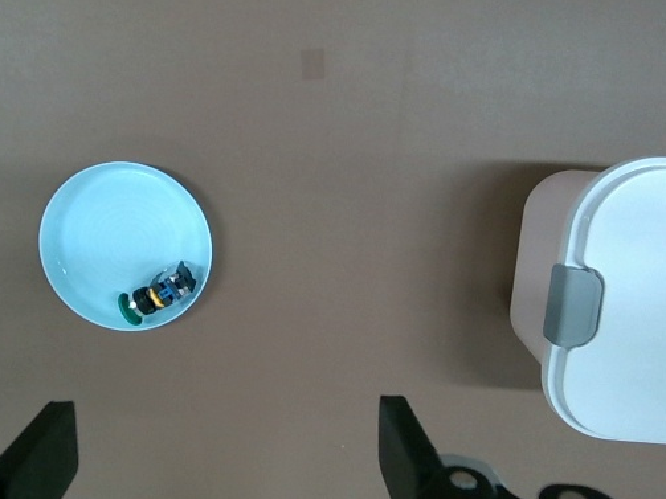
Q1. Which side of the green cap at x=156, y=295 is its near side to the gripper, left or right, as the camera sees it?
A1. Right.

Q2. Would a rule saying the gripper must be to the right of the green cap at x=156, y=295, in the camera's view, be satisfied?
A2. Yes.

